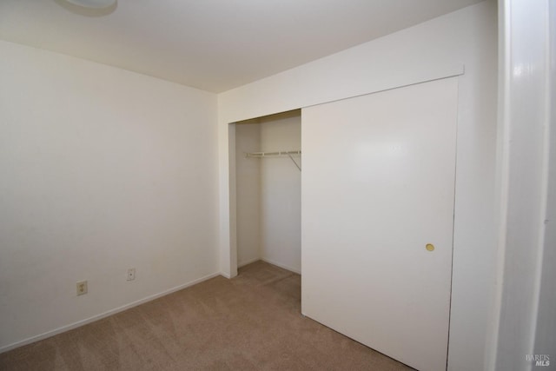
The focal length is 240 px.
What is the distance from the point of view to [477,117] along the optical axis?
4.75ft

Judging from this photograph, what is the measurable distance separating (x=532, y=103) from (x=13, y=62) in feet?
9.93

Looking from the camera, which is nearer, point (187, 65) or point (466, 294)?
point (466, 294)

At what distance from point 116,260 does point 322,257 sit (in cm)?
209

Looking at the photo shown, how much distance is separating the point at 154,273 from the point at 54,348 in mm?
935

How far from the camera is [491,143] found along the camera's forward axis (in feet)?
4.65

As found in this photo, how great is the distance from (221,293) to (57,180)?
1.99m

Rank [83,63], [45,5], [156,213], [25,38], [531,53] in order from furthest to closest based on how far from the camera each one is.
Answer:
[156,213] > [83,63] > [25,38] > [45,5] > [531,53]

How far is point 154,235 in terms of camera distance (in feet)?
8.81

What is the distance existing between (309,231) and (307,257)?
267 mm

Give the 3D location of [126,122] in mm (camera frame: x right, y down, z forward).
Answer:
(-1571, -657, 2443)

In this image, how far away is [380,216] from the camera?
72.9 inches

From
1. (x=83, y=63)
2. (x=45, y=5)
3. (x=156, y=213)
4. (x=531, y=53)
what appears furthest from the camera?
(x=156, y=213)

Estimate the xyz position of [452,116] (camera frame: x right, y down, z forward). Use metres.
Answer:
(1.13, -0.44, 1.53)

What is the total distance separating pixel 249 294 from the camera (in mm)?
2791

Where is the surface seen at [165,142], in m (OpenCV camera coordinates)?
(-1.30, -0.49, 2.73)

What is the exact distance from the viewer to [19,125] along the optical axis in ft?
6.24

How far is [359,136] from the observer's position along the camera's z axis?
1.93 metres

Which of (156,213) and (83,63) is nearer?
(83,63)

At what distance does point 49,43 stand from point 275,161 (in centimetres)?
260

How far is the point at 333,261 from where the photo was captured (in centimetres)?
216

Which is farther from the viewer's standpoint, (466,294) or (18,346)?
(18,346)

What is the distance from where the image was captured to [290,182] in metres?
3.44
